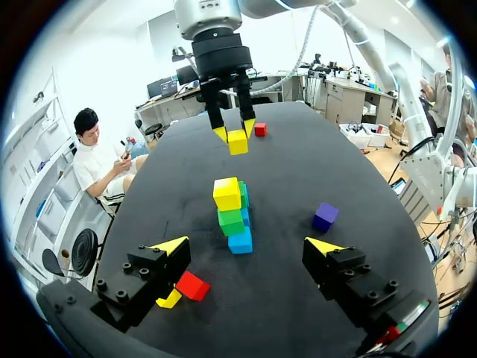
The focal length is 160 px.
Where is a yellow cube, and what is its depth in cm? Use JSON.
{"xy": [227, 201], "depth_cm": 19.0}
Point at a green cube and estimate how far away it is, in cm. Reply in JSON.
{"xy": [231, 221], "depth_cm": 19.4}
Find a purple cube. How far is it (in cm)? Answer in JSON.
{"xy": [326, 212], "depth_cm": 21.5}
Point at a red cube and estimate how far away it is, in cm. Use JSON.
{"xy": [261, 127], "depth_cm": 44.5}
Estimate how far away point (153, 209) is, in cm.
30.3
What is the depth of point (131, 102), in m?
1.901
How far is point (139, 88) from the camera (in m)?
2.060
